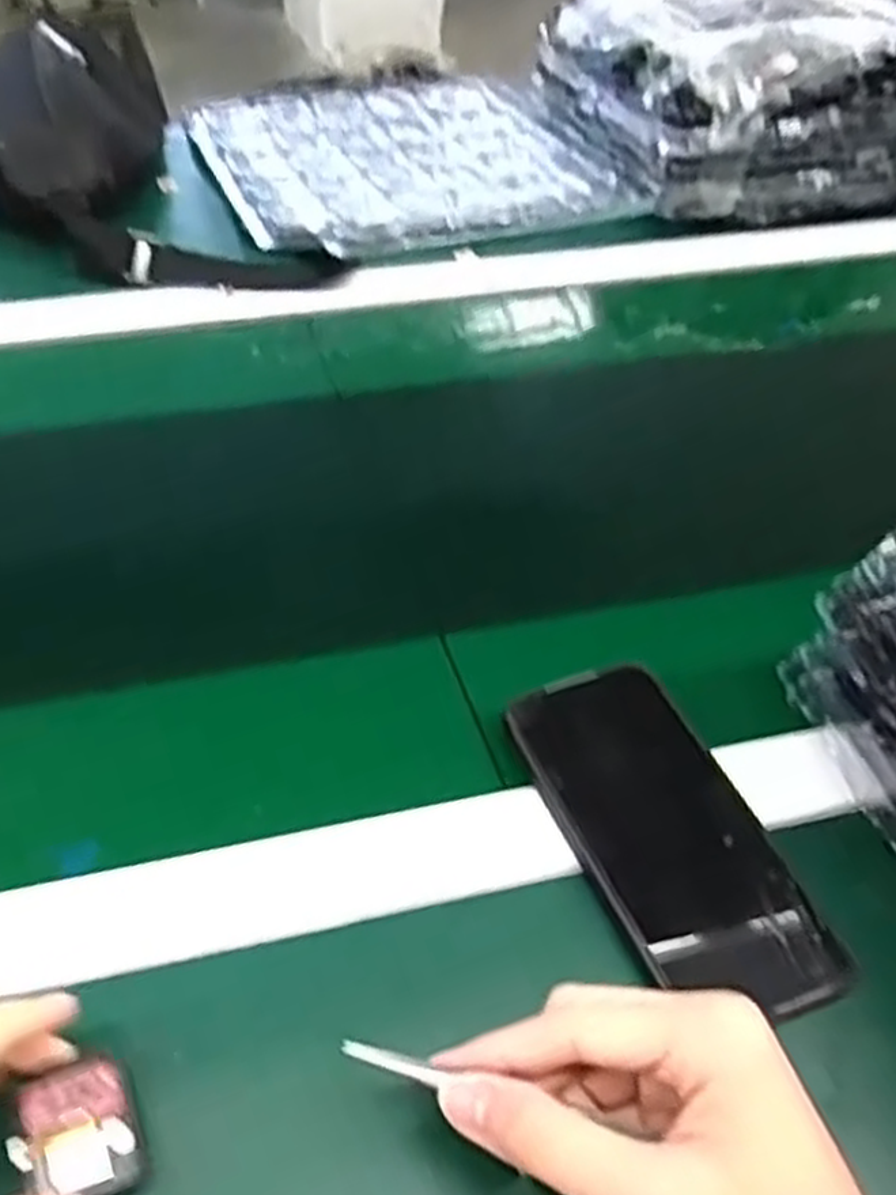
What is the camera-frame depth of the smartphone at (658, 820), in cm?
41.1
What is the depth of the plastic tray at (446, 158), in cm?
81.4
